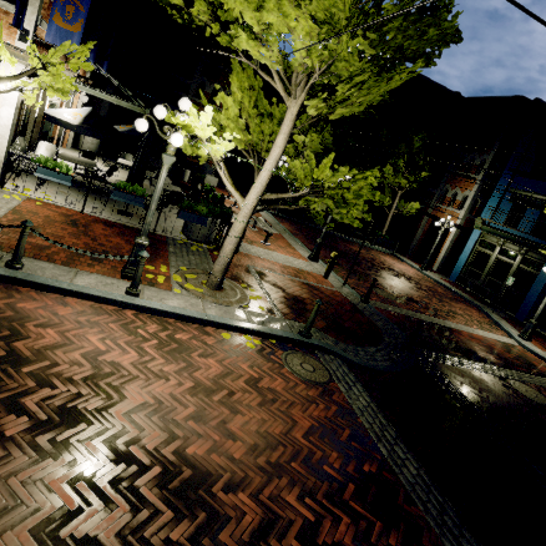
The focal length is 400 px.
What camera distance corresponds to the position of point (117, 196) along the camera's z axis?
34.5ft

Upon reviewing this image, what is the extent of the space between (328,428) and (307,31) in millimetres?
6121

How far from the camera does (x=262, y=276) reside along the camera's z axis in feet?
38.1

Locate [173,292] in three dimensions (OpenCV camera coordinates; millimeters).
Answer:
(-2065, 377, 8231)

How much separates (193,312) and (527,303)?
779 inches

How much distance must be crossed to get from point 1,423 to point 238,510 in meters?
2.59

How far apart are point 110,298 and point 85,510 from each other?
389 centimetres

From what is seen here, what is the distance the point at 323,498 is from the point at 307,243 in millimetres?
15412

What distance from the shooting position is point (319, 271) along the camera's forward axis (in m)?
14.8

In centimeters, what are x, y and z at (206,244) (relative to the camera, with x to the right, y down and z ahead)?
(-206, -89, 1211)

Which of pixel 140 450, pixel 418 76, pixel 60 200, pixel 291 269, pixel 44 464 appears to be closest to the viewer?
pixel 44 464

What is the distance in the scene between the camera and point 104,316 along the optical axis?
262 inches

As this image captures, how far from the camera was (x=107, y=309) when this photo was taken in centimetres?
689

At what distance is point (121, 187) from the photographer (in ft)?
34.5

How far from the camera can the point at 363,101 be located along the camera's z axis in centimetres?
761

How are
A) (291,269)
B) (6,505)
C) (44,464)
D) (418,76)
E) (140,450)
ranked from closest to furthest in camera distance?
(6,505)
(44,464)
(140,450)
(291,269)
(418,76)

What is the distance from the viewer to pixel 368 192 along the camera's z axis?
8072mm

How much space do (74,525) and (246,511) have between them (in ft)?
5.48

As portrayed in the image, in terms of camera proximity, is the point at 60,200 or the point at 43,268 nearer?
the point at 43,268

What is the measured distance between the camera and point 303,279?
42.5 feet

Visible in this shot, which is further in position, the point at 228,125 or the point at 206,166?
the point at 206,166

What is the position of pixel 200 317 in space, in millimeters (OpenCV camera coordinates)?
(-1403, 819, 7637)

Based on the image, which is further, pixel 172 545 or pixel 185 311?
pixel 185 311
